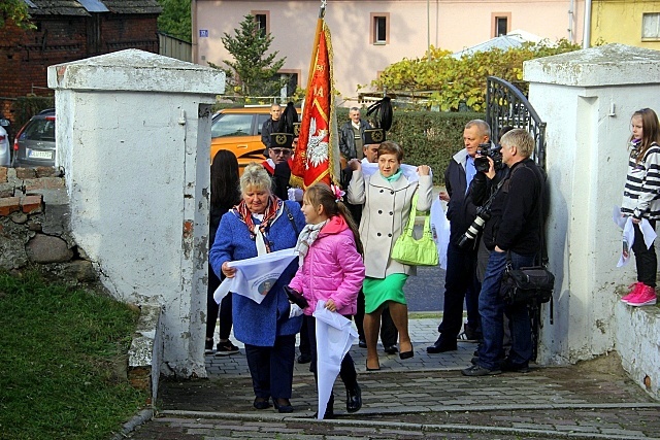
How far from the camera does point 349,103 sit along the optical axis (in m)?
60.6

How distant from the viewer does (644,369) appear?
10904 millimetres

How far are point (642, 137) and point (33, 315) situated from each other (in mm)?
4452

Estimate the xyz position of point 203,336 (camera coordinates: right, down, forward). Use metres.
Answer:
(-0.94, 0.86, 11.58)

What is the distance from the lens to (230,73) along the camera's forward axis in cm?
5416

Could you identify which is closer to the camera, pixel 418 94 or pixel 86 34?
pixel 418 94

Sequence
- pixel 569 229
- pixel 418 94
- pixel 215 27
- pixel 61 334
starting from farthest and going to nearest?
pixel 215 27 → pixel 418 94 → pixel 569 229 → pixel 61 334

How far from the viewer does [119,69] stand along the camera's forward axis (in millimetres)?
10948

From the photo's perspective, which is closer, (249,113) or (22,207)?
(22,207)

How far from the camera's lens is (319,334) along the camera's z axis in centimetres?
983

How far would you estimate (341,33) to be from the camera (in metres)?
64.4

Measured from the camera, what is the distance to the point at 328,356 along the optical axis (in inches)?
386

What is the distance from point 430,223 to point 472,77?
26.1m

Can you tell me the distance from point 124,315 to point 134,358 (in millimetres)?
1347

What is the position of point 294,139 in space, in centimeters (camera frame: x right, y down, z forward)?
(-33, -74, 1431)

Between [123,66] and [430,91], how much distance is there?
30569 millimetres

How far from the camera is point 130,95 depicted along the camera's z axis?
36.2 feet

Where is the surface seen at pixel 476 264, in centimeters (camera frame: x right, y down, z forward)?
(119, 36, 1270)

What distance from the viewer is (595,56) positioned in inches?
470

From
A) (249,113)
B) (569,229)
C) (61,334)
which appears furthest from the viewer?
(249,113)

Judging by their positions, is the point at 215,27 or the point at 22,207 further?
the point at 215,27

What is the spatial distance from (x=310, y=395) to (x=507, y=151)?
7.75 feet

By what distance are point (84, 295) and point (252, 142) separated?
1947 cm
